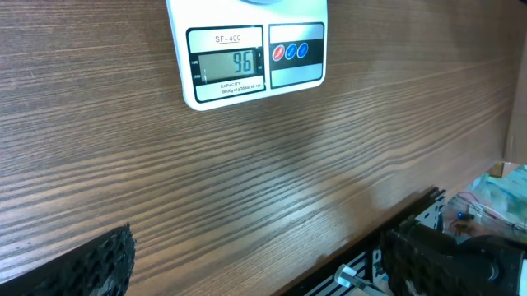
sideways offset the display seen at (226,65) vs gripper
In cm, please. 3.0 to the left
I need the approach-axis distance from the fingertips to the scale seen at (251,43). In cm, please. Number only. 16.5
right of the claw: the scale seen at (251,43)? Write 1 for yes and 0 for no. 0
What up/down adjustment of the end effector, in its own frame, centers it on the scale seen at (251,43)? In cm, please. 5.3 up
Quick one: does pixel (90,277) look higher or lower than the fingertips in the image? lower
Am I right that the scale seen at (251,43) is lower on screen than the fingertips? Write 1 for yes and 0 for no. 0
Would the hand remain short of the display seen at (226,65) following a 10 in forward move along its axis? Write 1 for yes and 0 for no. 0
